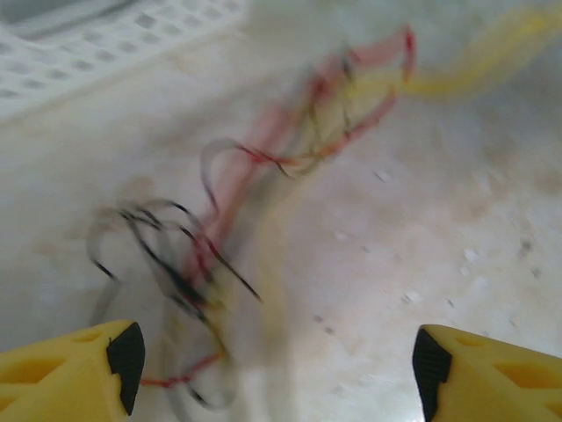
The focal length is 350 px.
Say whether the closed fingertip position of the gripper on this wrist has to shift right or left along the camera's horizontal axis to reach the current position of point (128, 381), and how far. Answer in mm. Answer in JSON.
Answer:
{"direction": "left", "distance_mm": 38}

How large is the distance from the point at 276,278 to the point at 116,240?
0.312 feet

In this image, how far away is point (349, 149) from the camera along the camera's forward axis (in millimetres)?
229

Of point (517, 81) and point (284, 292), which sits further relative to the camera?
point (517, 81)

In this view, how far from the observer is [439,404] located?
0.08 m

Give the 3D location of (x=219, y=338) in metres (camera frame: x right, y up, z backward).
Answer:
(-0.030, -0.067, -0.188)

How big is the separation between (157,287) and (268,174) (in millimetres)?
94

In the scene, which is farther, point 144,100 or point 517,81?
point 517,81

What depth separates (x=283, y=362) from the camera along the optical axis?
0.19 metres

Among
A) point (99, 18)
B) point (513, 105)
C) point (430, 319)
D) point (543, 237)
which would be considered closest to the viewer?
point (99, 18)

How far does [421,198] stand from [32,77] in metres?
0.24

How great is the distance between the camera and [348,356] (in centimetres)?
19.0

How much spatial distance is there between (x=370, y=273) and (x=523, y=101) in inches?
7.14

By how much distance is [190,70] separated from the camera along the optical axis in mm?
238

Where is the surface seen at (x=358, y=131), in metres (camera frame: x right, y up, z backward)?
(0.057, 0.056, -0.234)

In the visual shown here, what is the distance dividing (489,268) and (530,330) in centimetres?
4.1

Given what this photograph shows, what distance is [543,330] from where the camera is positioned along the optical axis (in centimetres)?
20.3

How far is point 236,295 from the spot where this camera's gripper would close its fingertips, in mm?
105

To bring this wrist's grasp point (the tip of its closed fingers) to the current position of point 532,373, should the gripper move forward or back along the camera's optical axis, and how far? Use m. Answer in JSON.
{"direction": "back", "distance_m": 0.023}

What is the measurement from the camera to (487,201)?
0.23 m

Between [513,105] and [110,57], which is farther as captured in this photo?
[513,105]

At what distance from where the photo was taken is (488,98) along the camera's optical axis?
252 millimetres

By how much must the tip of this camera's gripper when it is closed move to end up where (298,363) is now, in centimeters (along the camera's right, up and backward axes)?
(1.2, -4.7, -9.3)

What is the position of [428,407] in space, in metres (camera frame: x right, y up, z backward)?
(0.039, -0.049, -0.087)

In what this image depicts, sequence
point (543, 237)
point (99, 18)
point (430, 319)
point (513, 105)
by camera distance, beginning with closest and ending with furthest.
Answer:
point (99, 18), point (430, 319), point (543, 237), point (513, 105)

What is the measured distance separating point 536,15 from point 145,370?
0.39 metres

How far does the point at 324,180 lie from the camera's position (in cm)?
22.1
